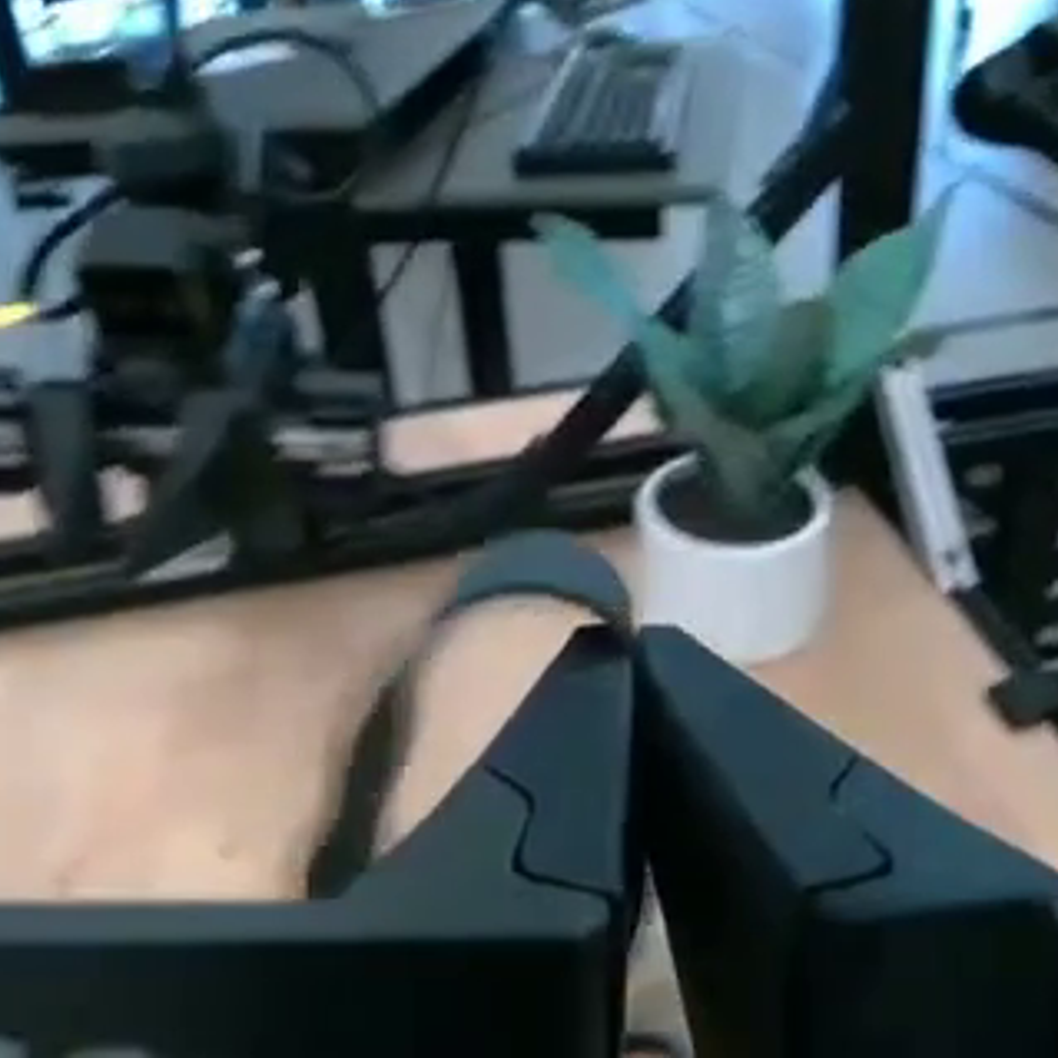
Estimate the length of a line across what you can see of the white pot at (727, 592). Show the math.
Actual span ≈ 9.3 cm
Opposite edges: (642, 550), (826, 575)
Span in the image = √((826 - 642)² + (575 - 550)²) = 186 px
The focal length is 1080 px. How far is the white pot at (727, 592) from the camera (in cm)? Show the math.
Distance from the camera = focal length · actual span / span in the image = 1080 · 9.3 / 186 = 54.0 cm
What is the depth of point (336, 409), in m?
0.43
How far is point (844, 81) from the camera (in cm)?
52.6
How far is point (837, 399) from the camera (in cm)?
46.9
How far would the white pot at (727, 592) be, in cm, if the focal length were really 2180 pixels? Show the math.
Distance from the camera = focal length · actual span / span in the image = 2180 · 9.3 / 186 = 109.0 cm
